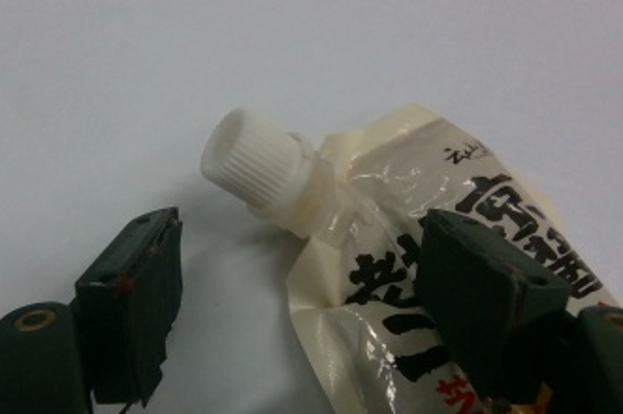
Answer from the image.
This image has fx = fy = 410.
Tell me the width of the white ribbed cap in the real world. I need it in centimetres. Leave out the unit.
1.6

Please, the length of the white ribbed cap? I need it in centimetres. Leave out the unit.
2.3

